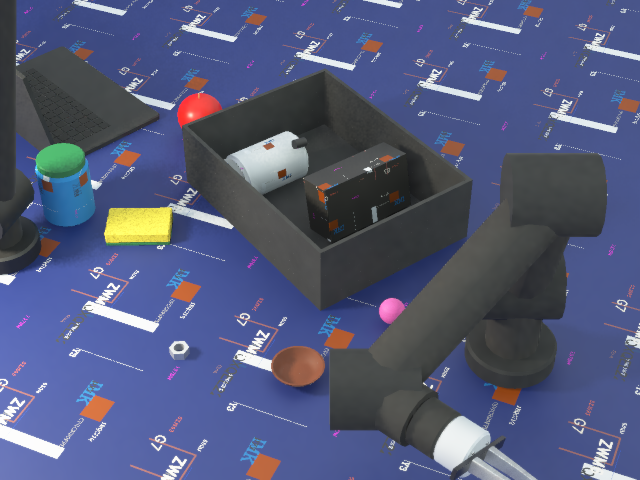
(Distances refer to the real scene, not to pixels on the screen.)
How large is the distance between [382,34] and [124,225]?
0.78 m

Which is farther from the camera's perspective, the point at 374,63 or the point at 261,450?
the point at 374,63

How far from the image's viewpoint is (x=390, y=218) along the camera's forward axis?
1.82m

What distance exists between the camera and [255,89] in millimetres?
2295

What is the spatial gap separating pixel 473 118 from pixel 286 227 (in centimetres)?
56.7

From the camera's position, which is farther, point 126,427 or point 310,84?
point 310,84

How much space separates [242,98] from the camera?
7.456 feet

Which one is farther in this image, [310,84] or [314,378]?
[310,84]

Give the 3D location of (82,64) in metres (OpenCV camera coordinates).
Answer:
(-0.469, -0.347, 2.341)

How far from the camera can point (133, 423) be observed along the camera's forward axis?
1667 mm

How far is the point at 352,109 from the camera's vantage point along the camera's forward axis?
2.10m

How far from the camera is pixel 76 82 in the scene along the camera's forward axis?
2293 mm

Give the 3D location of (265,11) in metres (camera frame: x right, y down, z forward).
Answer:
(-0.116, -0.486, 2.517)

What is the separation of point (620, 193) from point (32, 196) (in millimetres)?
993

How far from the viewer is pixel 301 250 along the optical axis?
1806mm

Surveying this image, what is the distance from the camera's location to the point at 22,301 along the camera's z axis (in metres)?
1.85

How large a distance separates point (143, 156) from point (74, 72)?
30.4cm

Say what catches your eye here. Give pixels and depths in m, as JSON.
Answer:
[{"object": "box", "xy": [357, 191], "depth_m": 1.924}, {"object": "laptop", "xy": [74, 104], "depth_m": 2.236}]
